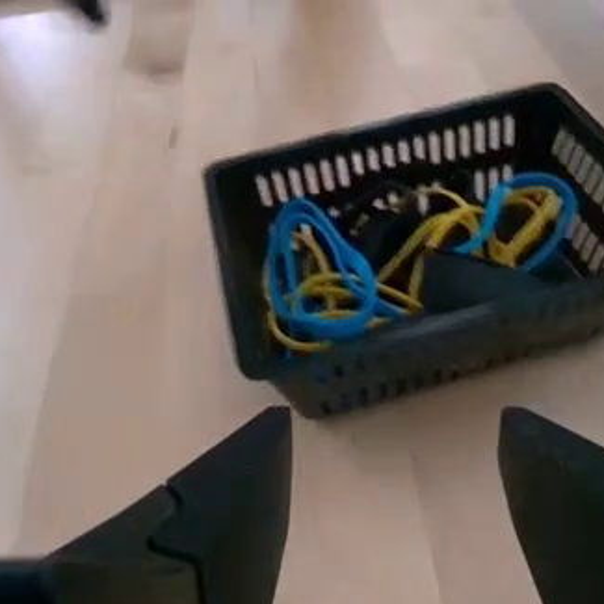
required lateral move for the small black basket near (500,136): right
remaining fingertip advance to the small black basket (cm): 18.3
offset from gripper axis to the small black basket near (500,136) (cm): right: 5.7; up: 4.3
